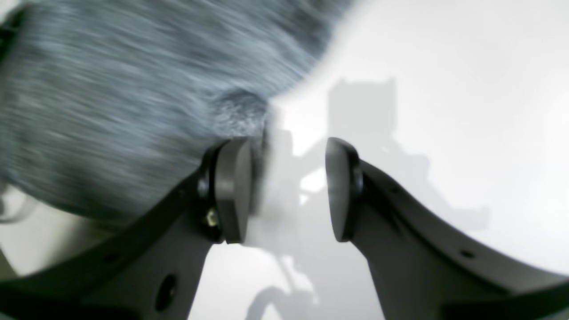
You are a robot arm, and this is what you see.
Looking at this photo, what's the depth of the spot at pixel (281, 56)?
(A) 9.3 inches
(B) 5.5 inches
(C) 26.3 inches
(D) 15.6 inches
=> B
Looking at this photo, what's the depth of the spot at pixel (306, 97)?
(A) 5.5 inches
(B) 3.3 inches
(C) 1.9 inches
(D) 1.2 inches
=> A
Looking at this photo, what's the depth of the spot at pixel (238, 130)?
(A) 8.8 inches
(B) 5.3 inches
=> B
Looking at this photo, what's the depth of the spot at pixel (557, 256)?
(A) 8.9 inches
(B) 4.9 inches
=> B
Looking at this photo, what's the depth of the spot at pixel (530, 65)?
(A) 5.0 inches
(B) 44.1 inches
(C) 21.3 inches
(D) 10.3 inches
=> A
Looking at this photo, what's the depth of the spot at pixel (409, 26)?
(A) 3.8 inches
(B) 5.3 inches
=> B
